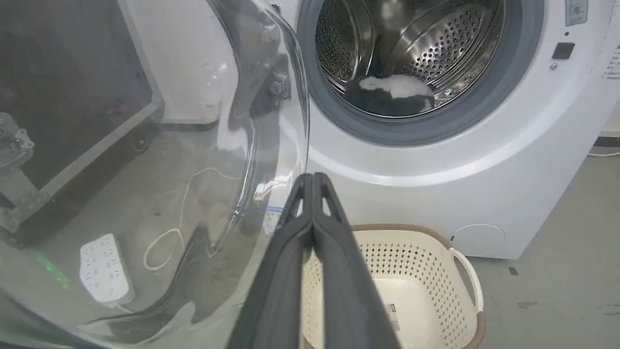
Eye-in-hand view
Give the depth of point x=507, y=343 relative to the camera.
50.2 cm

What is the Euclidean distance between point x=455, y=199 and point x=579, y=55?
29.2 cm

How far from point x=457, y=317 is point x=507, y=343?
15.4 cm

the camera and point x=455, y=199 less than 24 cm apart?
no

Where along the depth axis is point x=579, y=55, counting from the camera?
33.8 cm

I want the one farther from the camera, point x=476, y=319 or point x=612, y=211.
point x=612, y=211

